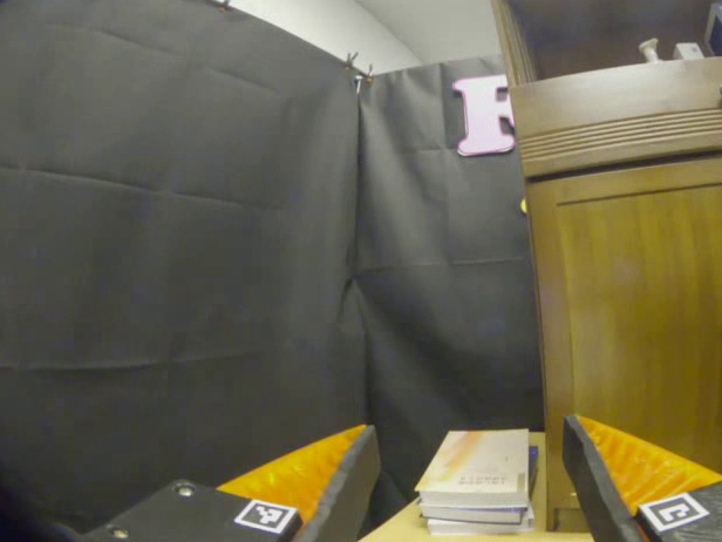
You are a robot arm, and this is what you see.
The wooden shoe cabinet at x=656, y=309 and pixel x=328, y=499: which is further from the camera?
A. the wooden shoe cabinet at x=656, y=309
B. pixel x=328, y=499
A

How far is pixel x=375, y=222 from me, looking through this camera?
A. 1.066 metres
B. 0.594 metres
A

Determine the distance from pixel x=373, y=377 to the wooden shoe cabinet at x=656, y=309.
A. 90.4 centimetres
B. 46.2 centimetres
A

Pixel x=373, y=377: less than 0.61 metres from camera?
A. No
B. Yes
A

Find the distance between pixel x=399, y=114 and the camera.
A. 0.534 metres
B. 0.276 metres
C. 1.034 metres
C

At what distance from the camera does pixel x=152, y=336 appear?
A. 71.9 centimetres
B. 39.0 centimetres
A

